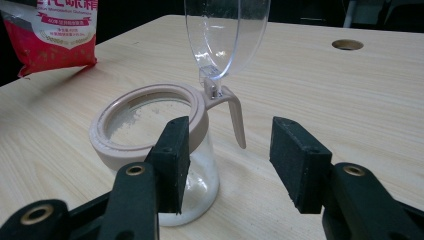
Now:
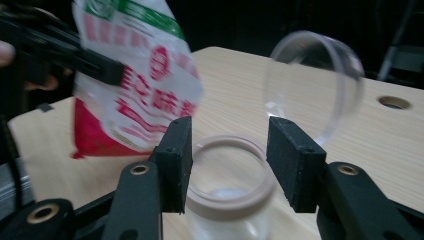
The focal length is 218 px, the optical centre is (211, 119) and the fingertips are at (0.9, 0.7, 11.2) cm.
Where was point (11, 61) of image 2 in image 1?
out of view
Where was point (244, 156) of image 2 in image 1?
[181, 109]
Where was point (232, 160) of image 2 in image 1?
[168, 115]
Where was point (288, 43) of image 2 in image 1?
out of view
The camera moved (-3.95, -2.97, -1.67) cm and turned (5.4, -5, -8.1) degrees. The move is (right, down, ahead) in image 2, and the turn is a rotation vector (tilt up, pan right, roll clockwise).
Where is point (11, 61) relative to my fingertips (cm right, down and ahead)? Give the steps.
In image 1: out of view, so can't triangulate
Estimated depth ≈ 18.3 cm
Right of the camera = (x − centre x) × depth / focal length = (11 − 211) × 18.3 / 218 = -16.8 cm
Down from the camera = (y − centre y) × depth / focal length = (61 − 119) × 18.3 / 218 = -4.9 cm
From the fingertips = (right, down, depth) − fingertips = (-16.8, -4.9, 18.3) − (0.9, 0.7, 11.2) = (-17.7, -5.6, 7.1) cm
If I closed now, would that point be between the fingertips? no
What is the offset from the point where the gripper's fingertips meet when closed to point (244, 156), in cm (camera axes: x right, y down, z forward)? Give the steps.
In image 1: (181, 109)
Lens distortion: small
Corrected for the turn = (181, 109) rotated by (-5.4, 5, 8.1) degrees = (200, 127)
Disparity in x = 200 − 244 = -44 px
Pixels from centre = 200 − 211 = -11 px
Depth = (focal length × move right − pixels from centre × move ahead) / disparity = (218 × (-3.95) − (-11) × (-1.67)) / (-44) = (-861.1 − 18.37) / (-44) = -879.47 / (-44) = 20.0 cm
Right of the camera = (x − centre x) × depth / focal length = (244 − 211) × 20.0 / 218 = 3.0 cm
Down from the camera = (y − centre y) × depth / focal length = (156 − 119) × 20.0 / 218 = 3.4 cm
From the fingertips = (right, down, depth) − fingertips = (3.0, 3.4, 20.0) − (0.9, 0.7, 11.2) = (2.1, 2.7, 8.8) cm
If I closed now, would that point be between the fingertips? no
